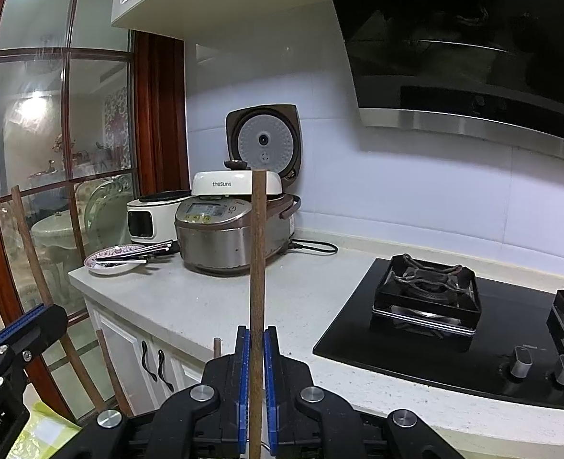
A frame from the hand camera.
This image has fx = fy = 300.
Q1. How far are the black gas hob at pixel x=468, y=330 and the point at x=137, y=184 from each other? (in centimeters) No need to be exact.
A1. 120 centimetres

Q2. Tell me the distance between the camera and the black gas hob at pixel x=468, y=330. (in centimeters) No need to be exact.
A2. 43 centimetres

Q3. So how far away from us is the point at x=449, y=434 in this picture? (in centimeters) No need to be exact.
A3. 26 centimetres

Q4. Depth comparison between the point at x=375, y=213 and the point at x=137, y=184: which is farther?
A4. the point at x=137, y=184

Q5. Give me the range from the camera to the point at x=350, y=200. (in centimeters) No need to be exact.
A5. 88 centimetres

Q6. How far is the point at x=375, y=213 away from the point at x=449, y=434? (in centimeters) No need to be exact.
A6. 67 centimetres

